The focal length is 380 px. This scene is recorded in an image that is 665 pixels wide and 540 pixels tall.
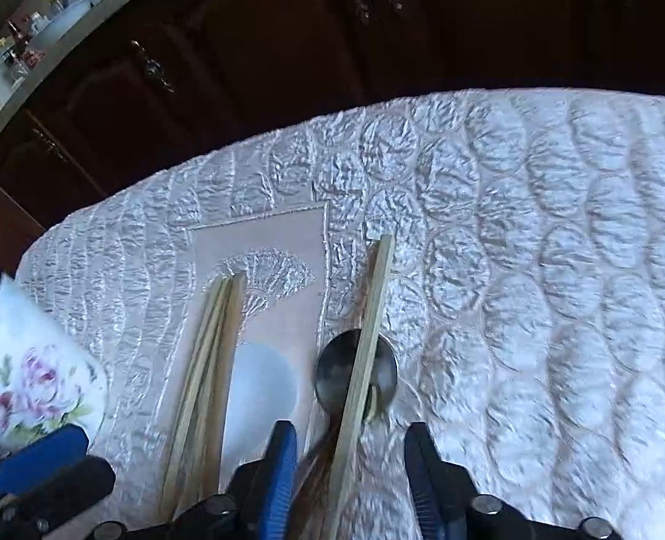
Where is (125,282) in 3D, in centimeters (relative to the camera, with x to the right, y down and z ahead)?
(-16.1, 0.4, 26.3)

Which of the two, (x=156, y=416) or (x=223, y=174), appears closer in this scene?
(x=156, y=416)

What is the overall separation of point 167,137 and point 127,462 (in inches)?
29.55

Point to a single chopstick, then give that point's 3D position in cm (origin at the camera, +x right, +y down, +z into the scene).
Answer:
(360, 370), at (1.2, 4.1, 15.2)

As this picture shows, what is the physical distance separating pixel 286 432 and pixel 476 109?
0.176m

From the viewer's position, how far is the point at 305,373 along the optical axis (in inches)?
6.84

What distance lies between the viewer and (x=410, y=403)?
14.8cm

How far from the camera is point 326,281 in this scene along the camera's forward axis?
0.635ft

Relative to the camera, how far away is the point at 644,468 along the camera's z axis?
9.2 centimetres

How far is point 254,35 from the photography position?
0.565 metres

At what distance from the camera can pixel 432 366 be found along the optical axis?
153 millimetres

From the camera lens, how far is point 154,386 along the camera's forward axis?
0.675 feet

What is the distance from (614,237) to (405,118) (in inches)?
4.76

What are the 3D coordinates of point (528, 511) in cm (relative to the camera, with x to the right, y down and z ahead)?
(7.4, 8.6, 10.4)

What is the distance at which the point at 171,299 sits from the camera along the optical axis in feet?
0.789

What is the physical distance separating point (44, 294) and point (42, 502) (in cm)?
29.8

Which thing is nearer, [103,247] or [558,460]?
[558,460]

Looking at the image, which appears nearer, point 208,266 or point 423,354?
point 423,354
